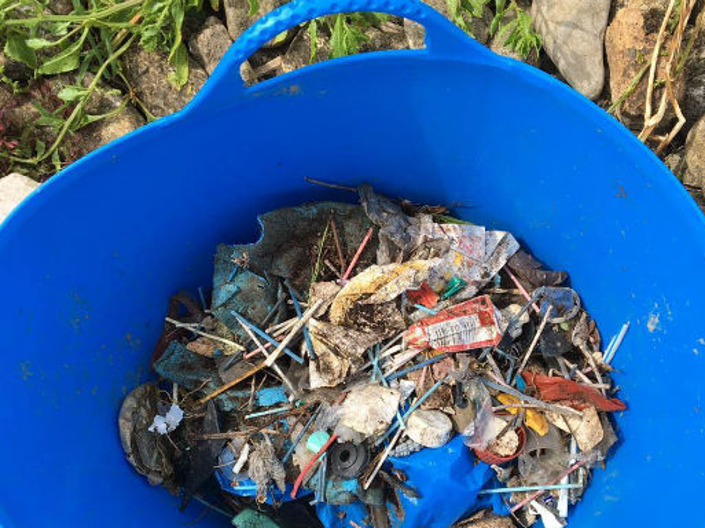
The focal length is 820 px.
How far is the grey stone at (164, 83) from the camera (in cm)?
70.0
